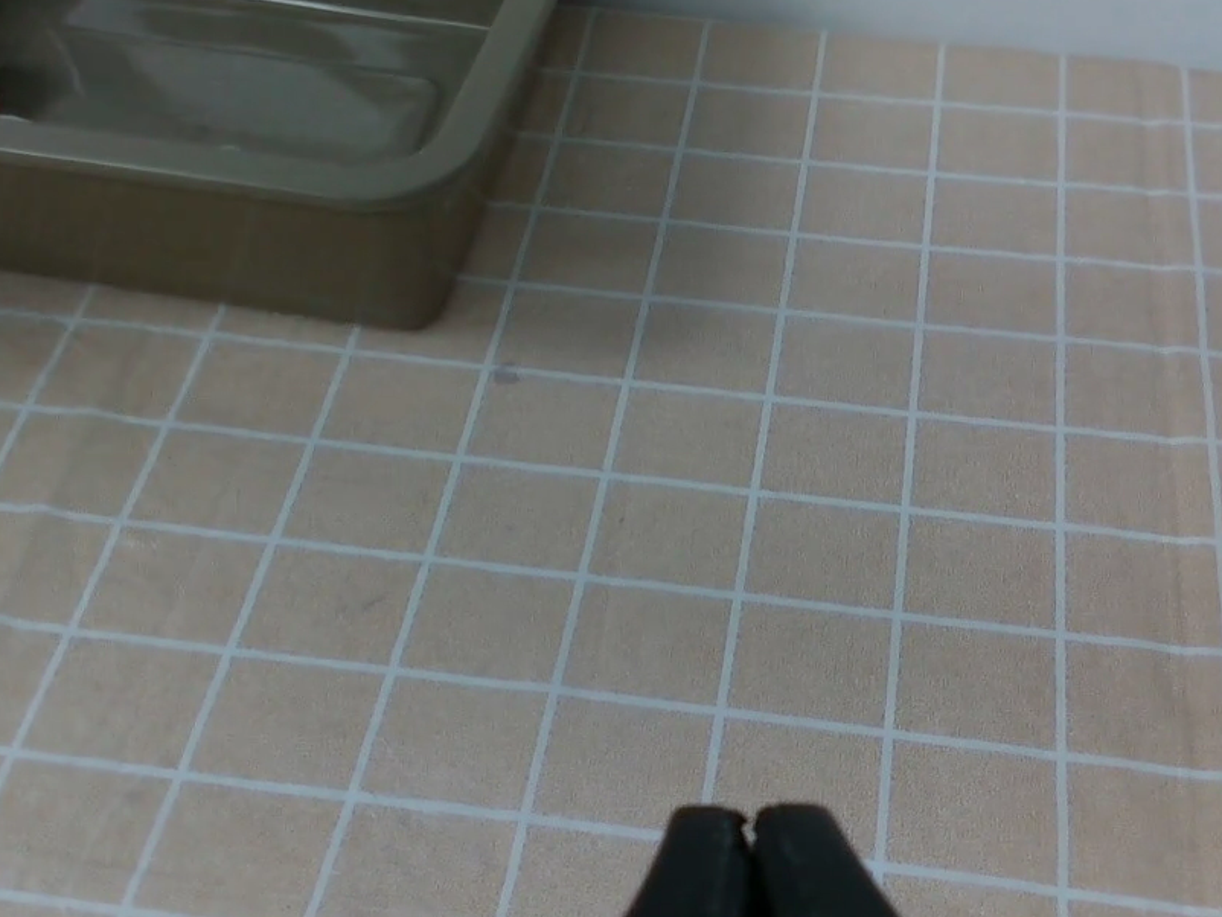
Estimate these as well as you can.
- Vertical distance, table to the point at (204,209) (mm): 61
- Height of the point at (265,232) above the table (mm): 53
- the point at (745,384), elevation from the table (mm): 0
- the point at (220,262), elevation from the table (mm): 31
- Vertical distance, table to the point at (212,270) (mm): 24
